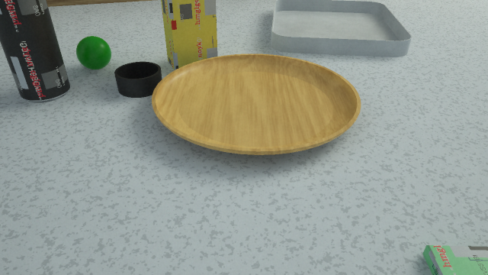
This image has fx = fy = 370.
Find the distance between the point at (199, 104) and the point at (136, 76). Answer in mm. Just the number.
111

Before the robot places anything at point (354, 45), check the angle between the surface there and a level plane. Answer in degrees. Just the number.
90

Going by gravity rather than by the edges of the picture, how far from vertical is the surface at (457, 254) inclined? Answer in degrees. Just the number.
90

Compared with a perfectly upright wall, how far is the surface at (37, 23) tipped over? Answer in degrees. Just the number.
0

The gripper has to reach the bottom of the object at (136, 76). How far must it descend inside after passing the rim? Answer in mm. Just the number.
20

